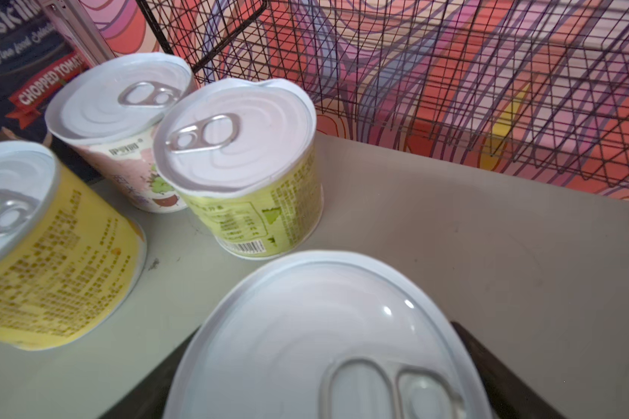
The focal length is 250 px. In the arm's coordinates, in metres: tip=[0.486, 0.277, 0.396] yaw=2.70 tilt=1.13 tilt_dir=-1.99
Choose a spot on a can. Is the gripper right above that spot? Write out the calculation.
Can: pixel (62, 252)
Going straight down, the gripper lands at: (325, 350)
Gap right in the picture ≈ -0.108 m
Gap up in the picture ≈ 0.030 m
Picture right, in the arm's axes = (cos(yaw), sin(yaw)) = (cos(2.70), sin(2.70)) = (-0.904, 0.427)
Picture up, in the arm's axes = (-sin(yaw), cos(yaw)) = (-0.427, -0.904)
Move = gap right × picture right + gap up × picture up = -0.108 × (-0.904, 0.427) + 0.030 × (-0.427, -0.904) = (0.085, -0.073) m
New position = tip + move = (0.486, 0.277) + (0.085, -0.073) = (0.571, 0.204) m
Length of the move = √(0.085² + (-0.073)²) = 0.112 m
Lined up (within 0.02 m)? 0.112 ≥ 0.02, so no
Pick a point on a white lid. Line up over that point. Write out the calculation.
White lid: pixel (119, 97)
Going straight down, the gripper lands at: (325, 350)
Gap right in the picture ≈ -0.108 m
Gap up in the picture ≈ 0.107 m
Picture right, in the arm's axes = (cos(yaw), sin(yaw)) = (cos(2.70), sin(2.70)) = (-0.904, 0.427)
Picture up, in the arm's axes = (-sin(yaw), cos(yaw)) = (-0.427, -0.904)
Move = gap right × picture right + gap up × picture up = -0.108 × (-0.904, 0.427) + 0.107 × (-0.427, -0.904) = (0.052, -0.143) m
New position = tip + move = (0.486, 0.277) + (0.052, -0.143) = (0.538, 0.134) m
Length of the move = √(0.052² + (-0.143)²) = 0.152 m
Lined up before moving (within 0.02 m)? 0.152 ≥ 0.02, so no
